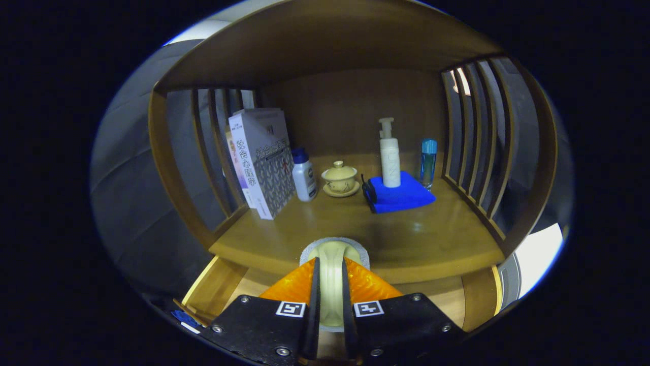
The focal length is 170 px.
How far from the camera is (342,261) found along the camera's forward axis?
12.6 cm

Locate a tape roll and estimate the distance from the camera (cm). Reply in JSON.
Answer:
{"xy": [332, 264], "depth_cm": 12.3}

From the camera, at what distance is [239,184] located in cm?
35.5

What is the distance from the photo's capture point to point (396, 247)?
220mm

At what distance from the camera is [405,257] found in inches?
7.81

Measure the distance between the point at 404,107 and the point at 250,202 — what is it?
0.479 meters

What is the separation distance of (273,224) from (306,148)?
0.264 meters

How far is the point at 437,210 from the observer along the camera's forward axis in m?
0.281

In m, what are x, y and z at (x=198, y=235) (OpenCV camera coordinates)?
(-0.245, 0.098, 0.227)

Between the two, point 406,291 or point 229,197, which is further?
point 229,197

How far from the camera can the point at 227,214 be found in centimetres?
31.7

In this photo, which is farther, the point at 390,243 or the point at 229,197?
the point at 229,197

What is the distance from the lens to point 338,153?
0.449 m

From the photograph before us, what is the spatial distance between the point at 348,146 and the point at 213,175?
0.343 m

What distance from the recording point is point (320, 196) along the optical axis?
0.402m

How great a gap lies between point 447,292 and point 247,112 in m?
0.538

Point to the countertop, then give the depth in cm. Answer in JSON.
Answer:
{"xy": [315, 223], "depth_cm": 30.5}

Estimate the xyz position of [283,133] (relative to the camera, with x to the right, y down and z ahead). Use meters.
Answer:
(-0.111, -0.156, 0.370)

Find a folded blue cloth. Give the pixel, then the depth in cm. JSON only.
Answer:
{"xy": [403, 198], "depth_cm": 31.0}

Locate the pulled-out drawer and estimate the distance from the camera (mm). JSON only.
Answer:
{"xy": [216, 287], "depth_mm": 213}
